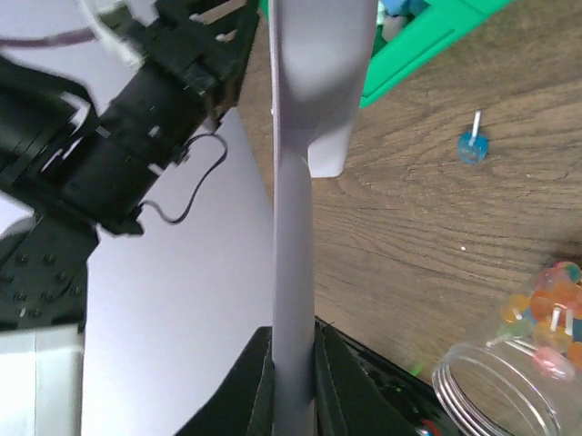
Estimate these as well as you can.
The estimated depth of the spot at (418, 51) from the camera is 22.2 centimeters.
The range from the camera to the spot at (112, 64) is 54.9 centimeters.
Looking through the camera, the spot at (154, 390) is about 63.0 centimeters away.
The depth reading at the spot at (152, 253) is 60.4 centimeters.
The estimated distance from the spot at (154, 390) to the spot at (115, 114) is 56.4 centimeters.
